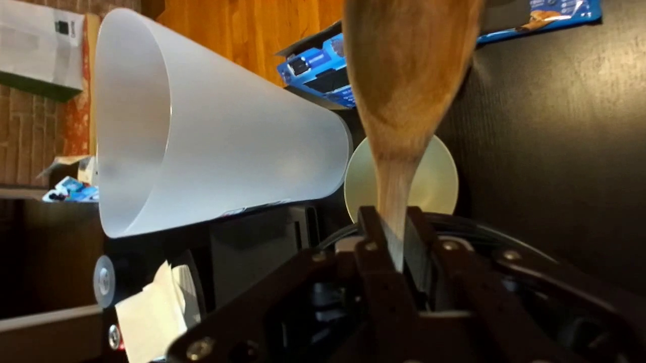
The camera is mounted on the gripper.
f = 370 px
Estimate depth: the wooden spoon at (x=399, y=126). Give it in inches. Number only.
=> 6
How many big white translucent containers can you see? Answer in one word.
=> One
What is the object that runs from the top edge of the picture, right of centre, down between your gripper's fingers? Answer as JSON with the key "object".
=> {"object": "wooden spoon"}
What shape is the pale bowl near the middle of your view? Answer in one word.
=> Round
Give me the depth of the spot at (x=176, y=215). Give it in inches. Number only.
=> 15
